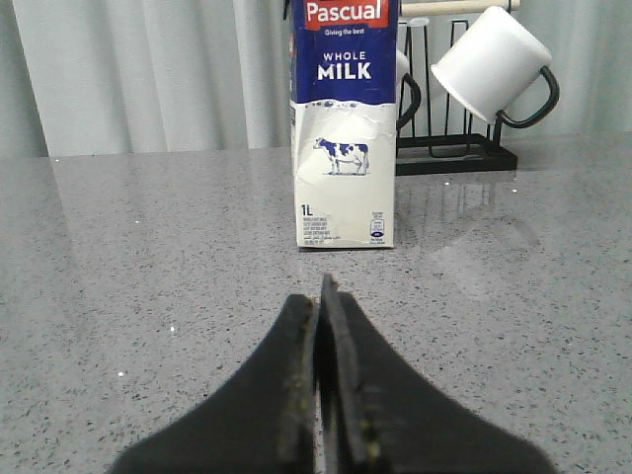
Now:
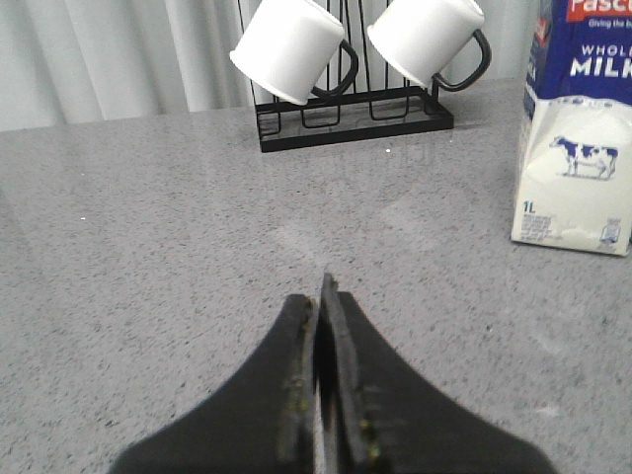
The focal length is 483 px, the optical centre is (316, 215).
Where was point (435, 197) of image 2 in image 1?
[500, 223]
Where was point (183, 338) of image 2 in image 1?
[224, 324]
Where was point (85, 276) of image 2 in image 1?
[131, 268]
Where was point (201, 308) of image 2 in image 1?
[246, 301]
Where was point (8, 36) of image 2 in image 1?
[92, 66]
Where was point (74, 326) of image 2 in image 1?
[114, 307]
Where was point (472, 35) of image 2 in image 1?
[539, 71]
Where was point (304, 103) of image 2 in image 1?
hidden
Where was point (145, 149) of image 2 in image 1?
[203, 174]
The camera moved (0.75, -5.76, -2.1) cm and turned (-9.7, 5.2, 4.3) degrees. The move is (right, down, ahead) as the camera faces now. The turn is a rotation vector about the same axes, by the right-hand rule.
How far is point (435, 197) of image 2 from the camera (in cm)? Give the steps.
Match in image 1: (500, 223)
Lens distortion: small
Corrected for the turn = (500, 223) rotated by (9.7, -5.2, -4.3) degrees = (450, 130)
Disparity in y = 130 − 197 = -67 px
Pixels from centre = 130 − 215 = -85 px
Depth = (focal length × move down − pixels from centre × move ahead) / disparity = (483 × (-5.76) − (-85) × (-2.1)) / (-67) = (-2782.08 − 178.5) / (-67) = -2960.58 / (-67) = 44.2 cm
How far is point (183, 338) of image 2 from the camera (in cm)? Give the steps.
Match in image 1: (224, 324)
Lens distortion: small
Corrected for the turn = (224, 324) rotated by (9.7, -5.2, -4.3) degrees = (186, 250)
Disparity in y = 250 − 338 = -88 px
Pixels from centre = 250 − 215 = 35 px
Depth = (focal length × move down − pixels from centre × move ahead) / disparity = (483 × (-5.76) − 35 × (-2.1)) / (-88) = (-2782.08 − (-73.5)) / (-88) = -2708.58 / (-88) = 30.8 cm
